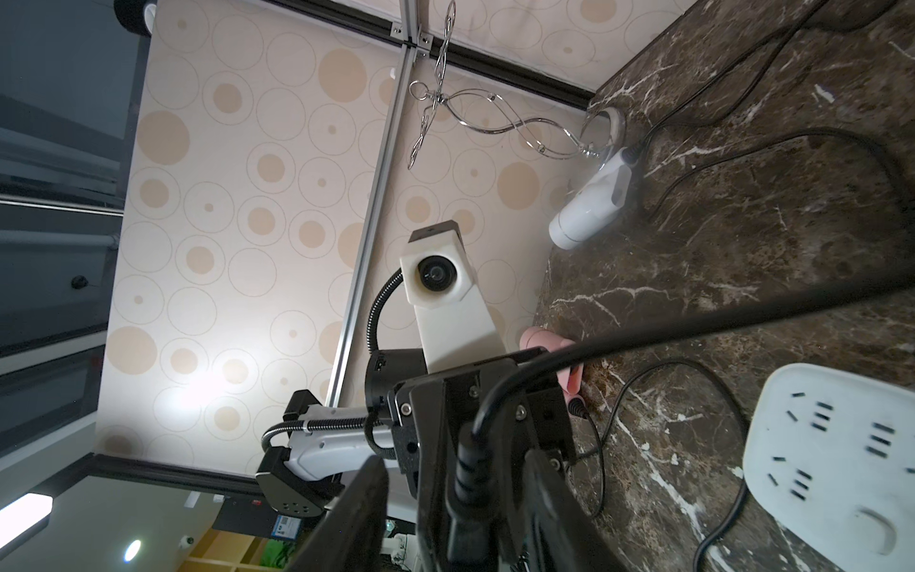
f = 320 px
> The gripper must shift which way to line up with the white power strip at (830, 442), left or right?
right
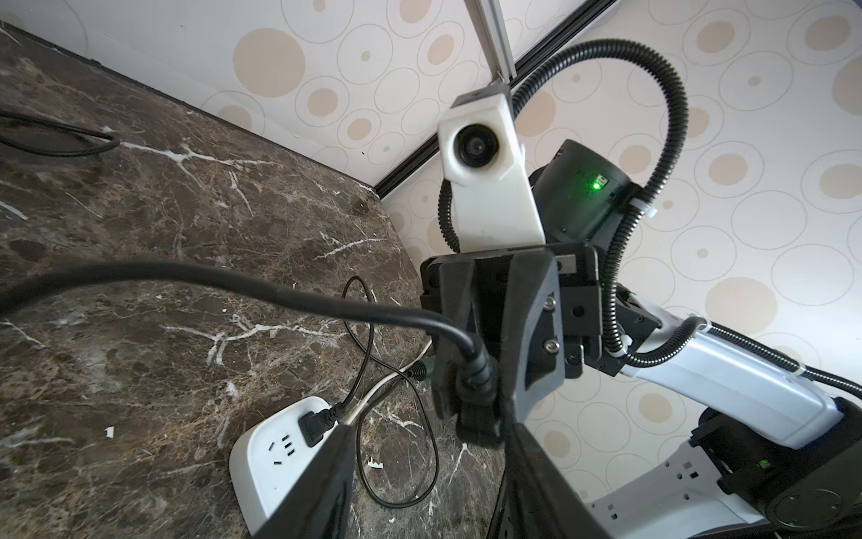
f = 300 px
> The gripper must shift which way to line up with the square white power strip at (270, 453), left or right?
left
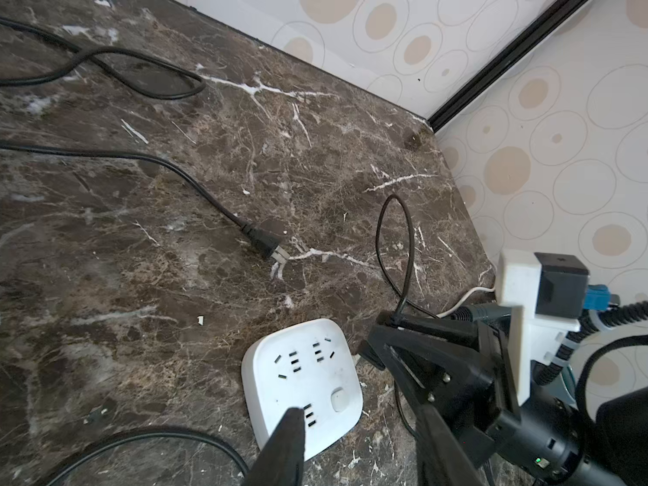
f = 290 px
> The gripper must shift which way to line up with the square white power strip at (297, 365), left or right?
left
